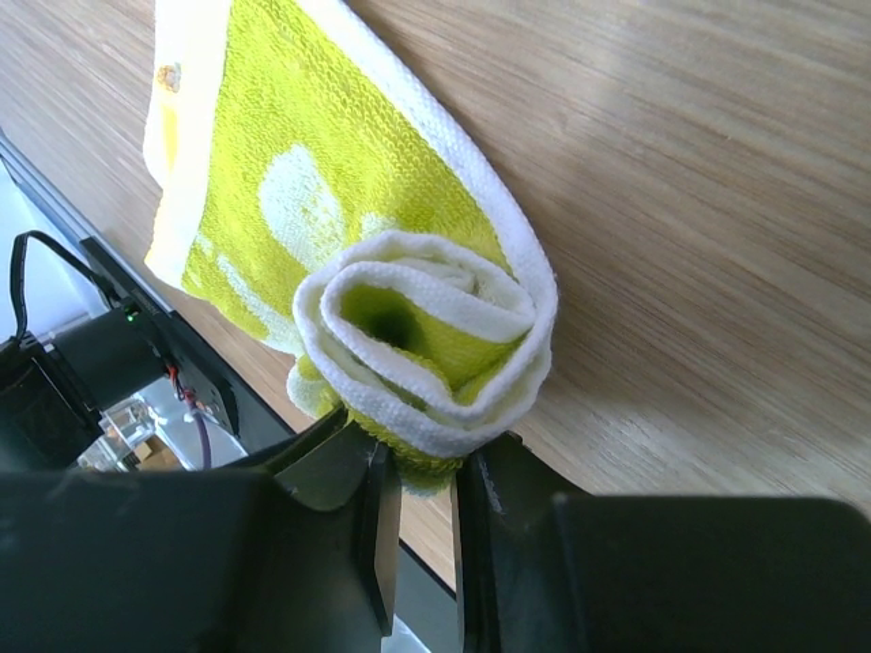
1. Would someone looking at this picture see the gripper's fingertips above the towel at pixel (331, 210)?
no
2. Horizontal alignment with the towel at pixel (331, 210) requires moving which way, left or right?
left
